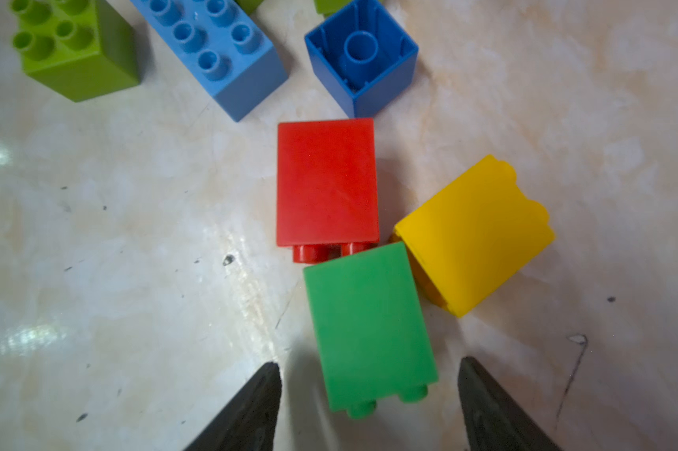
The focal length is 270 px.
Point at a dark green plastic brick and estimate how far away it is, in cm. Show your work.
Location: (372, 338)
Edge pixels: (318, 345), (422, 318)
Apparent size = sqrt((422 - 318)^2 + (345 - 318)^2) = 107 px
Actual size ≈ 3.1 cm
Distance from the camera = focal length * actual size / apparent size = 270 * 3.1 / 107 = 7.8 cm
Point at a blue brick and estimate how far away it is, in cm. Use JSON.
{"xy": [361, 49], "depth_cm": 10.8}
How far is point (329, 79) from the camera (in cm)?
10.5
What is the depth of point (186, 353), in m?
0.107
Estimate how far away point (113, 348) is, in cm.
10.7
